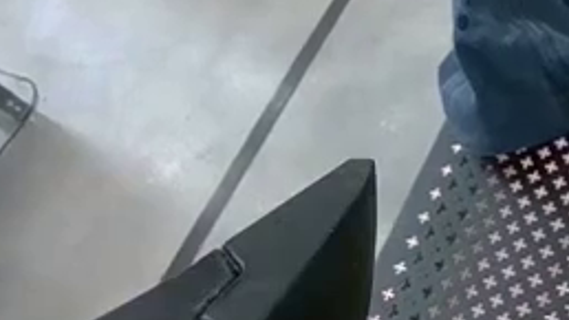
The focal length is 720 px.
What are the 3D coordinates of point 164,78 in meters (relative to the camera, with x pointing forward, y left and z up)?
(2.651, 0.407, 0.292)

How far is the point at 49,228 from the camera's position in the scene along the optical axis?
8.345ft

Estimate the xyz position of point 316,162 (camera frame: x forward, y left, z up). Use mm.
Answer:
(1982, -92, -5)

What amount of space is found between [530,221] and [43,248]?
7.613 feet

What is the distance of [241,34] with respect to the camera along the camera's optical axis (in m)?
2.530

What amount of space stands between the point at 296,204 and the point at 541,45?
290 millimetres

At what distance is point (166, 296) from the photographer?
0.072 m

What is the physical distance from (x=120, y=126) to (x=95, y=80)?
0.359 metres

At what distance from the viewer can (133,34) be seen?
2969 mm

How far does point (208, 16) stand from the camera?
271.8cm

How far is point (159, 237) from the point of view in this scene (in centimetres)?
219.8

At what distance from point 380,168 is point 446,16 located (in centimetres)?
50.4

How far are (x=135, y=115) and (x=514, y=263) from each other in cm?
235.8

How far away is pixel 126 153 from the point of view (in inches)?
99.63

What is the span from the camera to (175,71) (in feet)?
8.666

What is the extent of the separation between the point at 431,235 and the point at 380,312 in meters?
0.051

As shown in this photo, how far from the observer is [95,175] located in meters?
2.558

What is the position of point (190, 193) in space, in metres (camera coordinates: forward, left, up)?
(2.222, 0.259, -0.091)
